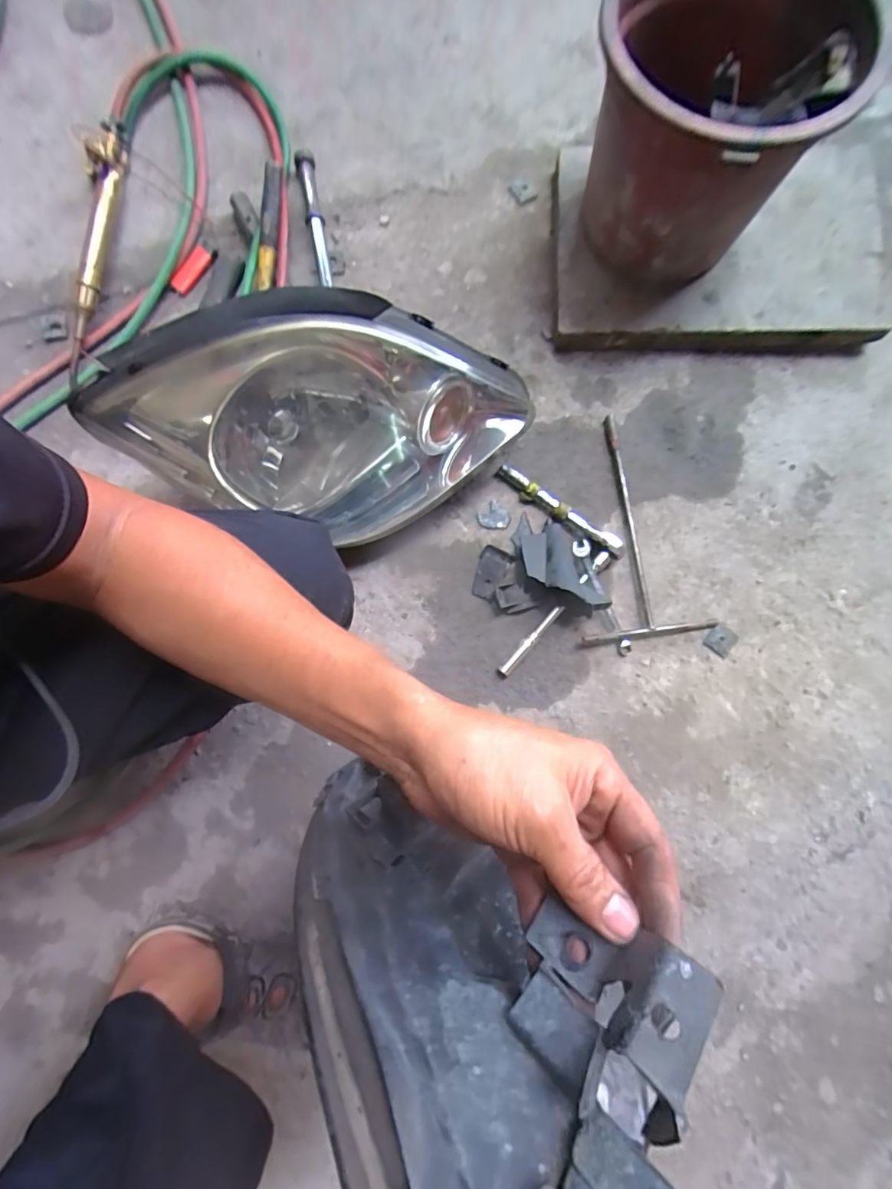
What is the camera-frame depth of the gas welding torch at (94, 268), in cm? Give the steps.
Edge pixels: (92, 133), (74, 387)
Actual size across the line of sight: about 33.3 cm
Apparent size = sqrt((92 - 74)^2 + (387 - 133)^2) = 255 px
Focal length: about 500 px
Depth = focal length * actual size / apparent size = 500 * 33.3 / 255 = 65.3 cm
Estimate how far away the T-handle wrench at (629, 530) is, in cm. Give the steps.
Edge pixels: (606, 416), (715, 628)
Actual size across the line of sight: about 31.2 cm
Apparent size = sqrt((715 - 606)^2 + (628 - 416)^2) = 238 px
Depth = focal length * actual size / apparent size = 500 * 31.2 / 238 = 65.5 cm
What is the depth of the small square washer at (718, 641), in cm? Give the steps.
Edge pixels: (708, 631), (732, 648)
Actual size across the line of sight: about 3.9 cm
Apparent size = sqrt((732 - 708)^2 + (648 - 631)^2) = 29 px
Depth = focal length * actual size / apparent size = 500 * 3.9 / 29 = 67.2 cm
